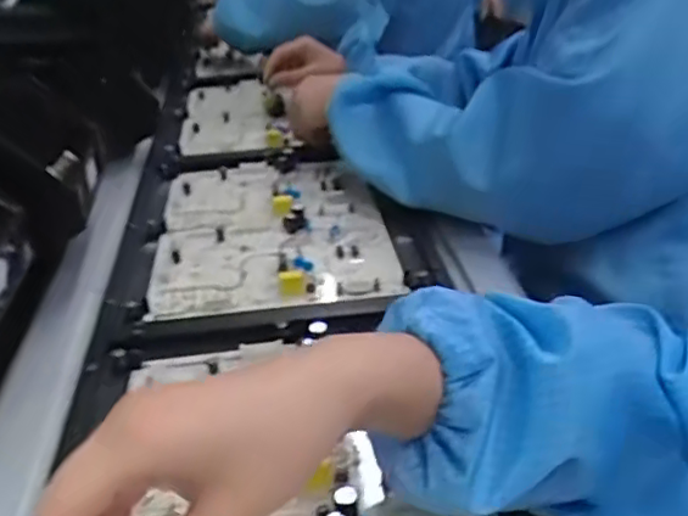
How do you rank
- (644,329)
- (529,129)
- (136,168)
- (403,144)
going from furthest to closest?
(136,168) → (403,144) → (529,129) → (644,329)

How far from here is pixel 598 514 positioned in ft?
1.113

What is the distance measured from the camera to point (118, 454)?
0.263 metres

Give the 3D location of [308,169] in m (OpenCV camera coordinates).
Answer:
(-0.037, -0.093, 0.771)

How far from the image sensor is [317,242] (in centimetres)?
62.1

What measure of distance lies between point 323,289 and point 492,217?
164 millimetres

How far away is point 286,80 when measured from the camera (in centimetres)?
93.9

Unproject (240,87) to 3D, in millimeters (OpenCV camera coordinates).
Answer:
(-146, -241, 1026)

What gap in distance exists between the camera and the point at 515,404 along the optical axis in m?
0.319

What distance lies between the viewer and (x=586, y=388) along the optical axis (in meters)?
0.310

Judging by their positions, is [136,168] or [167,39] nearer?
[136,168]

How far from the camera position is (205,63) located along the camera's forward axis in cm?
116.8

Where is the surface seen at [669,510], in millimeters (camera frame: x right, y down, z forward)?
(148, 115, 331)

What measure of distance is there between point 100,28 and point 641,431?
3.410ft

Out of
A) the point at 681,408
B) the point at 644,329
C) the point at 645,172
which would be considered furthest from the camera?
the point at 645,172

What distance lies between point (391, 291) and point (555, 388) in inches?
9.94

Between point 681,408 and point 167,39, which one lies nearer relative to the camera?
point 681,408

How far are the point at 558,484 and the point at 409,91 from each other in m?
0.450

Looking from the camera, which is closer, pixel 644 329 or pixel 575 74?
pixel 644 329

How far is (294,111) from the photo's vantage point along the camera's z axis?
0.809m

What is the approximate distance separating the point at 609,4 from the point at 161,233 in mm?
415

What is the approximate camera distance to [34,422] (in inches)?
17.03

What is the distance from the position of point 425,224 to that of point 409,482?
0.325m
